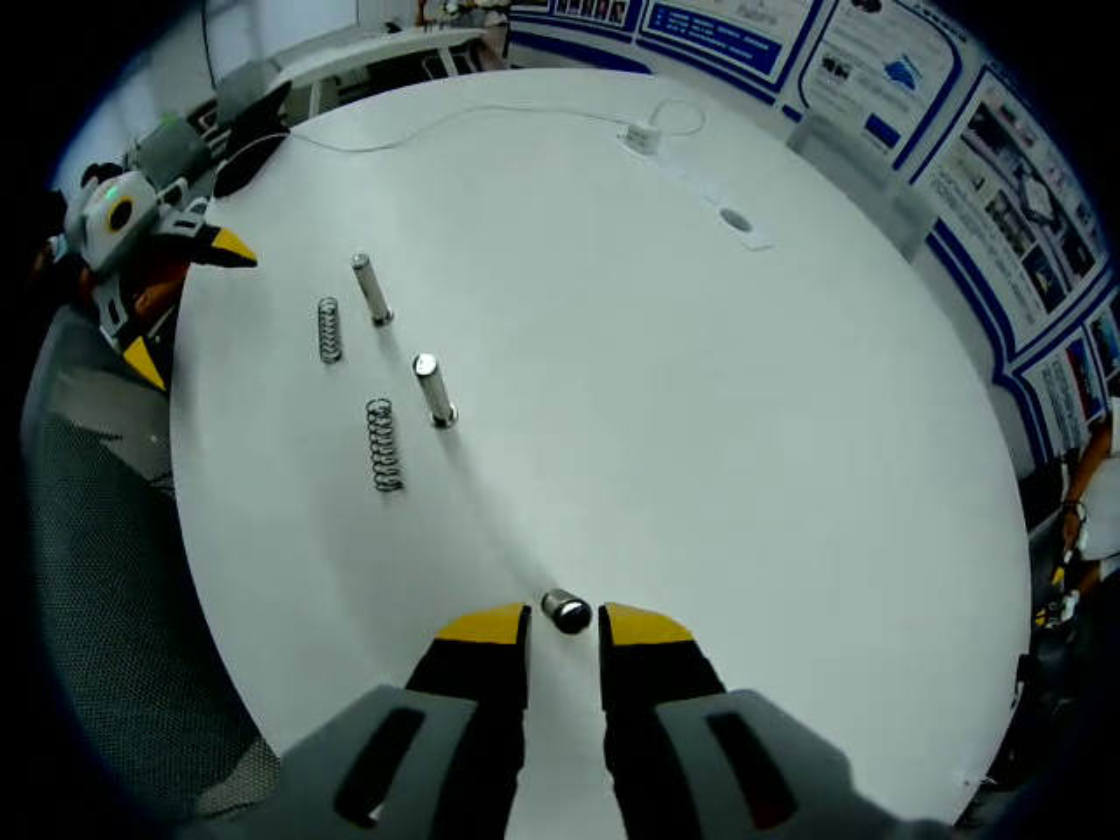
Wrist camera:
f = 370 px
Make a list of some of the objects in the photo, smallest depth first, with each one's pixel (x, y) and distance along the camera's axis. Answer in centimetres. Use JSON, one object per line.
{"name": "metal cylinder", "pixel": [427, 373], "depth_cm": 15.7}
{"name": "metal coil spring", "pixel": [378, 412], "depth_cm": 20.5}
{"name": "metal cylinder", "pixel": [382, 314], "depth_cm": 22.0}
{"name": "metal coil spring", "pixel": [328, 315], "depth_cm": 22.3}
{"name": "white desk", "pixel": [476, 361], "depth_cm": 22.8}
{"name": "white plug", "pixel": [644, 139], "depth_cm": 34.9}

